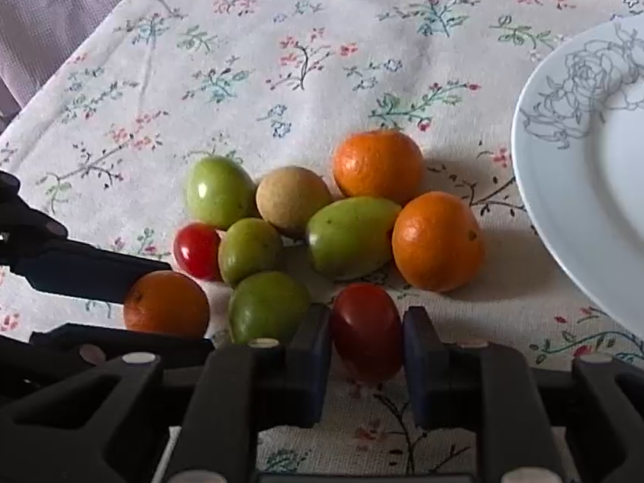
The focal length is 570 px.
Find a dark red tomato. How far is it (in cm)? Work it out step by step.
Position in the image: (368, 338)
Opposite edges: (366, 283), (366, 382)
Apparent size = 382 − 283 = 99 px
Actual size ≈ 2.6 cm
Depth = focal length × actual size ÷ apparent size = 570 × 2.6 ÷ 99 = 15.0 cm
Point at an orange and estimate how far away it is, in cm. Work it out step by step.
Position in the image: (436, 235)
Opposite edges: (414, 199), (458, 286)
Apparent size = √((458 − 414)² + (286 − 199)²) = 97 px
Actual size ≈ 3.1 cm
Depth = focal length × actual size ÷ apparent size = 570 × 3.1 ÷ 97 = 18.2 cm
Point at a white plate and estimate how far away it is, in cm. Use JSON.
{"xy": [623, 149], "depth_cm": 21.4}
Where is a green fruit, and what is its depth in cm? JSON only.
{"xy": [352, 231], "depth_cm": 19.0}
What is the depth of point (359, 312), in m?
0.140
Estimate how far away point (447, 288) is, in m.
0.182
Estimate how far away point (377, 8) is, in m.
0.327
